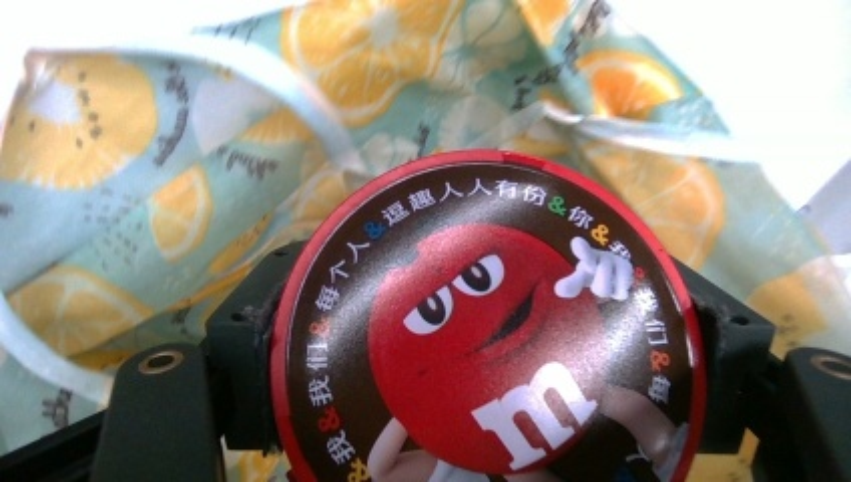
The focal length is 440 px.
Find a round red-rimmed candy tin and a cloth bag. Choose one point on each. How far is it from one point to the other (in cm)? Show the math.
Round red-rimmed candy tin: pixel (486, 344), depth ≈ 6.9 cm
Cloth bag: pixel (193, 141), depth ≈ 13.4 cm
Gap across the image ≈ 9.4 cm
Depth gap = 13.4 - 6.9 = 6.5 cm
Distance = sqrt(gap across the image^2 + depth gap^2) = sqrt(9.4^2 + 6.5^2) = 11.4 cm
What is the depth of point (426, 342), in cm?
6.9
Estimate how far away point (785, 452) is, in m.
0.062
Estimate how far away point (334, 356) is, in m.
0.069
